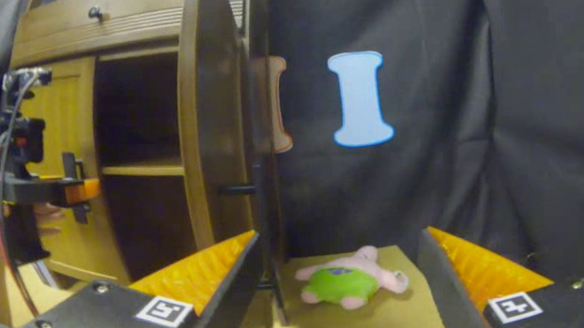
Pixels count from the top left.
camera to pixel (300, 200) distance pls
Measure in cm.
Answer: 87.5 cm
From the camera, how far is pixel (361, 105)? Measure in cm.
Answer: 83.4 cm
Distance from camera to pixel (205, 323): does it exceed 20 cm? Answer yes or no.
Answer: no
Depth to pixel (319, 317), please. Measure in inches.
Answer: 22.2 in
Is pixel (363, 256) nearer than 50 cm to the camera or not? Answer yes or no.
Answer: no
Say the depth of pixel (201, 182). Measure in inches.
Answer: 7.2 in
